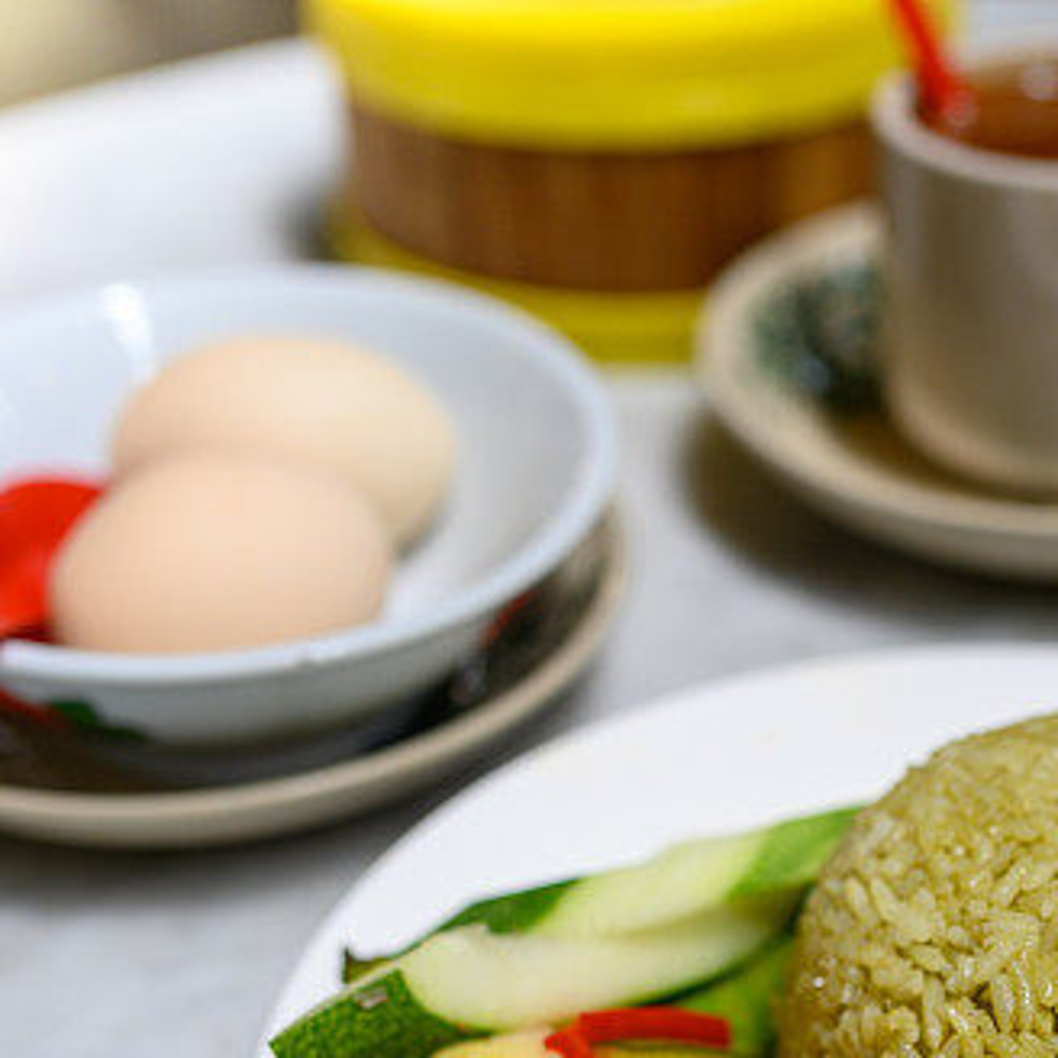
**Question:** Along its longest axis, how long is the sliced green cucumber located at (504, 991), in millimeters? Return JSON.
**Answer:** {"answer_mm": 79}

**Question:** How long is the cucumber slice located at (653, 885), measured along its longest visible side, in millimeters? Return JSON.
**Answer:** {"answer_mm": 80}

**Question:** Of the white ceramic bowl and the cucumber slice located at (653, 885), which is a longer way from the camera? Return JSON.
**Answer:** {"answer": "white ceramic bowl"}

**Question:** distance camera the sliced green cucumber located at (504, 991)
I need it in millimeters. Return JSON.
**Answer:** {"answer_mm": 400}

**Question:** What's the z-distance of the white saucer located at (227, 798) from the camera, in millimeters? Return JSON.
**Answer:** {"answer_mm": 438}

